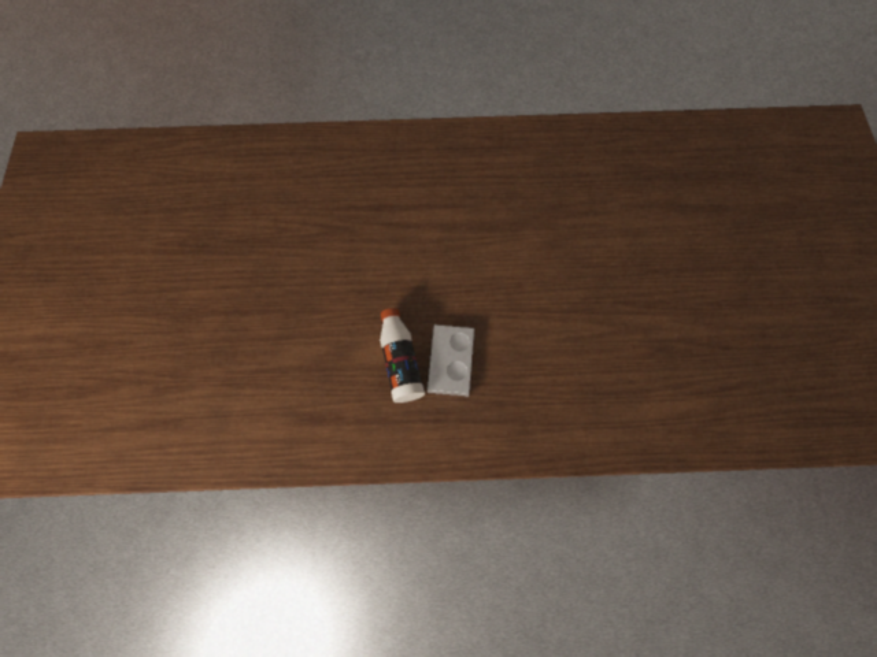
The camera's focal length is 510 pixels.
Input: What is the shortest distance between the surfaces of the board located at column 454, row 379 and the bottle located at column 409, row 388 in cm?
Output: 0.7 cm
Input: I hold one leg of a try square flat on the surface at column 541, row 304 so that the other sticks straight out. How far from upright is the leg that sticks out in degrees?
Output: 0°
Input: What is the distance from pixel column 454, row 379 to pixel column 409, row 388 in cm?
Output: 8.2 cm
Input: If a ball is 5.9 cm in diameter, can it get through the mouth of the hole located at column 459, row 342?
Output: no
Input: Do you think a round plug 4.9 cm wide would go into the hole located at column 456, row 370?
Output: no
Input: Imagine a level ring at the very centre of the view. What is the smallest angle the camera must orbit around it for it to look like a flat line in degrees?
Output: 71°
